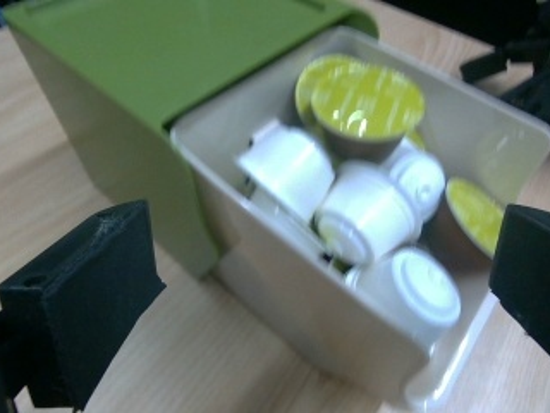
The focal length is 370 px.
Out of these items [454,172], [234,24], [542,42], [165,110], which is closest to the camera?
[165,110]

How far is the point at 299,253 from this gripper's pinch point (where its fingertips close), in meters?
0.019

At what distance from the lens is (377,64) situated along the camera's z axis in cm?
21.2

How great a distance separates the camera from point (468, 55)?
0.418 meters

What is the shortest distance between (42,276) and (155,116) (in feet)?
0.315

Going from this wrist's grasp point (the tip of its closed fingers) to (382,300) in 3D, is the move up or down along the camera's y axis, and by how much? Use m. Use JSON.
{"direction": "down", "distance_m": 0.033}

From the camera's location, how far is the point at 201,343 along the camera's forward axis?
0.724ft

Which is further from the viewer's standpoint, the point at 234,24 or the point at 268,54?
the point at 234,24

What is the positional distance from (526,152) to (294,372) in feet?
0.565

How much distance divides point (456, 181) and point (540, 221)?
0.424ft

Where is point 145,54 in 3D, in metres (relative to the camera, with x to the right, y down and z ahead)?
(-0.061, -0.072, 0.177)

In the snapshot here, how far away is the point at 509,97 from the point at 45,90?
324 millimetres

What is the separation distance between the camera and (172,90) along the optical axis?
15.9 centimetres

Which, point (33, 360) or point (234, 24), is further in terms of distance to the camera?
point (234, 24)

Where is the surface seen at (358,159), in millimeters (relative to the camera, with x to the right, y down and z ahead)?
(40, -23, 177)

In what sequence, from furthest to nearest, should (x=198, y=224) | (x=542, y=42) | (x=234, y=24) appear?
(x=542, y=42) > (x=234, y=24) > (x=198, y=224)

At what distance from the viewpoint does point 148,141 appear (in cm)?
15.3

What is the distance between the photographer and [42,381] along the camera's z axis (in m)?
0.064

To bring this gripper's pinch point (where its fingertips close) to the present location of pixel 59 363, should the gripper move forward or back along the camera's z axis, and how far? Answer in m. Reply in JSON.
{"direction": "back", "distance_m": 0.050}

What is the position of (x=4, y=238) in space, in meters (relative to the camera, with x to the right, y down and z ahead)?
(-0.184, 0.022, 0.259)

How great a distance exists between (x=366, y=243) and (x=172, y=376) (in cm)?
13.2

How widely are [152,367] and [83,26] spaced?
18.5cm

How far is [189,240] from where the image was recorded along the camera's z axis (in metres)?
0.198

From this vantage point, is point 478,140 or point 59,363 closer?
point 59,363

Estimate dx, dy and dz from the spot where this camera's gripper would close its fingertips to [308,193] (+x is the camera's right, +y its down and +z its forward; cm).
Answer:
(0.1, -1.3, 5.6)

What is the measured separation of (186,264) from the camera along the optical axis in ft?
0.779

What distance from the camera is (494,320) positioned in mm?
232
